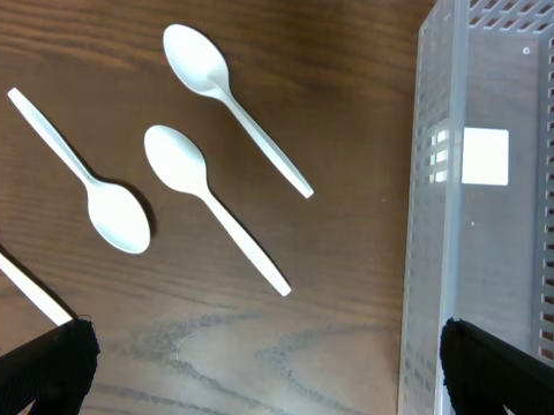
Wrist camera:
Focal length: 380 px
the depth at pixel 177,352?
It's roughly 28.7 centimeters from the lens.

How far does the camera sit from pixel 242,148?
It's roughly 29.6 centimeters from the lens.

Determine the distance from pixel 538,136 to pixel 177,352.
approx 33.7 centimeters

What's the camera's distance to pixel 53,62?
I'd say 29.0 centimeters.

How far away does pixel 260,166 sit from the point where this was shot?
I'd estimate 29.6 centimeters.

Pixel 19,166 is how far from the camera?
I'd estimate 28.5 centimeters.

